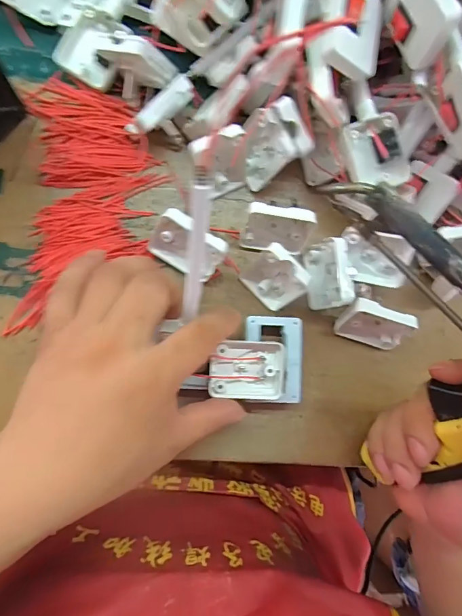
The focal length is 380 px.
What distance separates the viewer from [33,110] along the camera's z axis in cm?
27.2

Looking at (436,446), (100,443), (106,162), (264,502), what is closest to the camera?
(100,443)

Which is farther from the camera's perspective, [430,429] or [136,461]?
[430,429]

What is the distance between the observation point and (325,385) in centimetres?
29.3

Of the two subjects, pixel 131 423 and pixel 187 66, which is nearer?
pixel 131 423

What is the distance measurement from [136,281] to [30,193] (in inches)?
5.29

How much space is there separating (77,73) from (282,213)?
181 mm

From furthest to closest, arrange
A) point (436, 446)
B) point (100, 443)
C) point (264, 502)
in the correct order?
1. point (264, 502)
2. point (436, 446)
3. point (100, 443)

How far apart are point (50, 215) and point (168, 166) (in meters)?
0.09

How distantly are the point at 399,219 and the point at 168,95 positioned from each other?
17.2 cm

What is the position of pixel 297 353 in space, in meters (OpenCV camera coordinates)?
(0.048, 0.033, 0.275)

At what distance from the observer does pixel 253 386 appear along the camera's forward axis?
26.4cm

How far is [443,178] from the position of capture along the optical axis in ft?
0.90

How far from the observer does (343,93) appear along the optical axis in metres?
0.26

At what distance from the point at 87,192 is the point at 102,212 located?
0.68 inches

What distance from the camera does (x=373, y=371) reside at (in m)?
0.30

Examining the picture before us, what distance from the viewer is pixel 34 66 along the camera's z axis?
0.28m

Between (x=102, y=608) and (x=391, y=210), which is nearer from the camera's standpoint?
(x=391, y=210)

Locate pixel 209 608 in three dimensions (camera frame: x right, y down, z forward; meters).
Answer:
(-0.013, 0.187, 0.236)

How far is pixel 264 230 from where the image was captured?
0.923 ft

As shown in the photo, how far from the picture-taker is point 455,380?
216mm

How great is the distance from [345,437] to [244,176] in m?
0.21

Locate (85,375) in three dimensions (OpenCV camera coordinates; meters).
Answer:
(-0.070, 0.032, 0.183)
